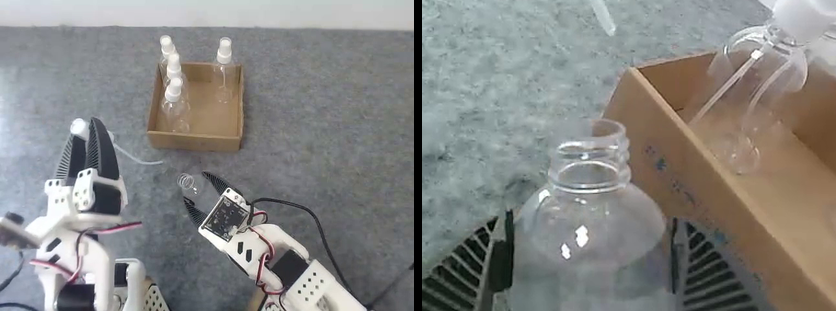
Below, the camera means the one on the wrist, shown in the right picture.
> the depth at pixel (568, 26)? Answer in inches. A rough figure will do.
13 in.
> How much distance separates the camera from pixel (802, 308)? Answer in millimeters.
206 mm.
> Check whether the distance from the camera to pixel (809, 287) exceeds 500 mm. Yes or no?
No.
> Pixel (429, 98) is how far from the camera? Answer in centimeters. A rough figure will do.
25 cm.
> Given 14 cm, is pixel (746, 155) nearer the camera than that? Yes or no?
No.
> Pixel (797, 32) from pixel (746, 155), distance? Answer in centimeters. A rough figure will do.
12 cm.
